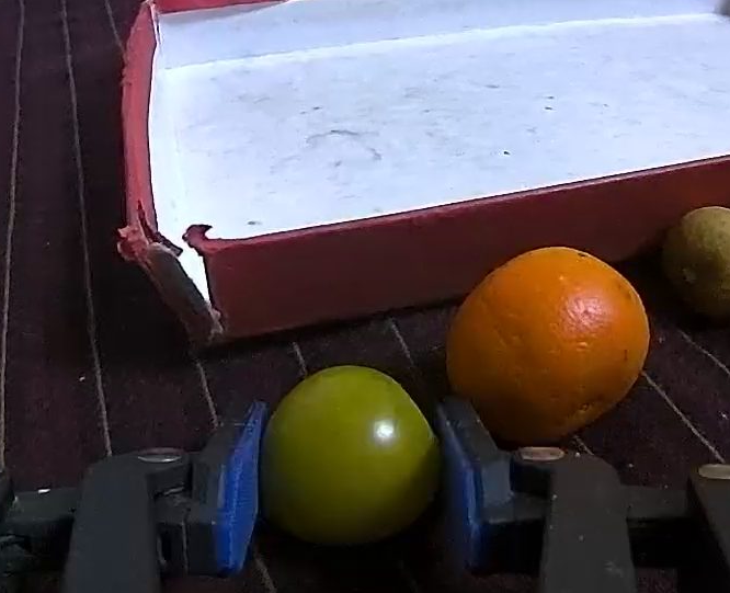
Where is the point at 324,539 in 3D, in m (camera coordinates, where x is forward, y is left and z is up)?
(0.137, 0.007, -0.042)

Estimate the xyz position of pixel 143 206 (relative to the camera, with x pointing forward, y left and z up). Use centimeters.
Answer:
(18.3, 5.1, 2.0)

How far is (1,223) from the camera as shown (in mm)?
242

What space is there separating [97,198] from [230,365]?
96mm

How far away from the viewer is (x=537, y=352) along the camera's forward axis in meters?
0.15

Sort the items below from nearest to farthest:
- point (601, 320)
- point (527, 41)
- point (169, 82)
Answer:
1. point (601, 320)
2. point (169, 82)
3. point (527, 41)

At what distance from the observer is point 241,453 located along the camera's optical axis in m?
0.12

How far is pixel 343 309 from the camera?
0.639 feet

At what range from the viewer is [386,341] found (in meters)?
0.20

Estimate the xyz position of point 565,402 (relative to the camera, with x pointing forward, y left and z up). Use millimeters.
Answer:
(155, -38, -21)

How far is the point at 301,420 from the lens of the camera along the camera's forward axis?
0.14 metres

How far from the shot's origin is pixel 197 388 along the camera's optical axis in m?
0.19

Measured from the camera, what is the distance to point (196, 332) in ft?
0.62

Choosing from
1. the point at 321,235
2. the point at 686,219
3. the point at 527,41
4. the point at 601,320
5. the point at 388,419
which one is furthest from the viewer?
the point at 527,41

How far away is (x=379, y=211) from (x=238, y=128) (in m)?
0.07

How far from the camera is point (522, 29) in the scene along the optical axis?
361 millimetres

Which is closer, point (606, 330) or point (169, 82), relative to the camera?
point (606, 330)

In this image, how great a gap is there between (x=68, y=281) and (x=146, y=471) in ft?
0.43

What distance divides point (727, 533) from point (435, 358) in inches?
4.50

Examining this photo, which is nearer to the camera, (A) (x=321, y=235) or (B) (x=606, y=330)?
(B) (x=606, y=330)

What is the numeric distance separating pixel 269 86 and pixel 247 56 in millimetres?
31

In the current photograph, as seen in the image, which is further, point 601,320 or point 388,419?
point 601,320
